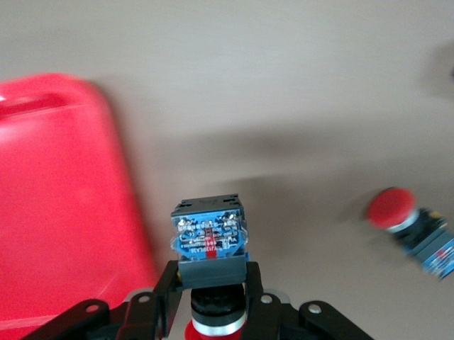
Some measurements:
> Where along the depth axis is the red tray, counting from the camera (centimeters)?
27.5 centimeters
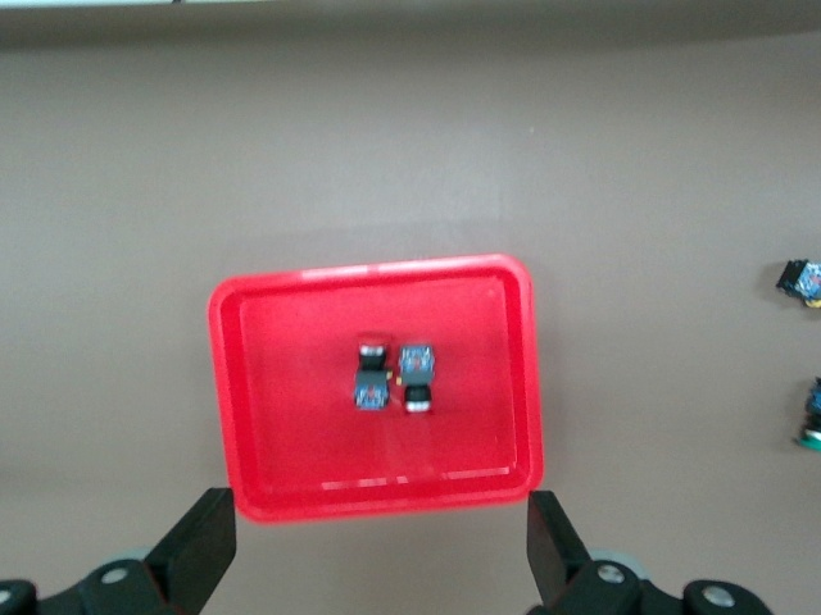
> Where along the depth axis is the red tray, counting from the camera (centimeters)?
55.5 centimeters
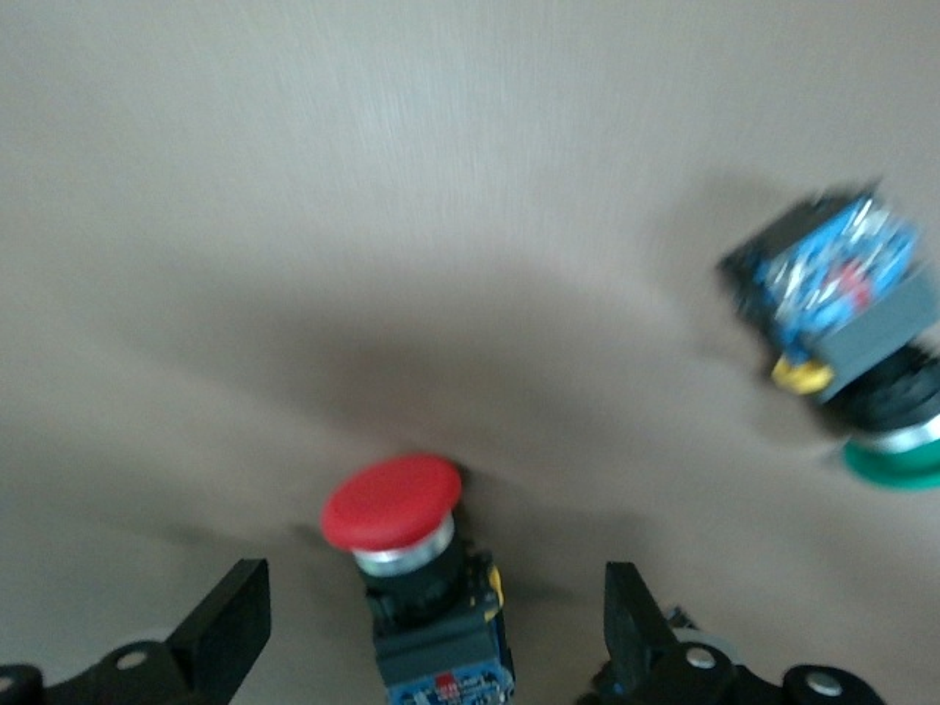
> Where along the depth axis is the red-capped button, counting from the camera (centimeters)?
15.5 centimeters
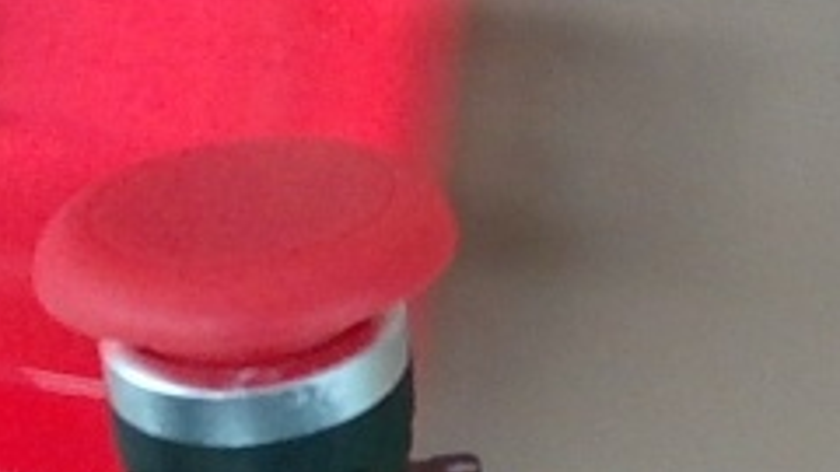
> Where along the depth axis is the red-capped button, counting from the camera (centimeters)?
13.7 centimeters
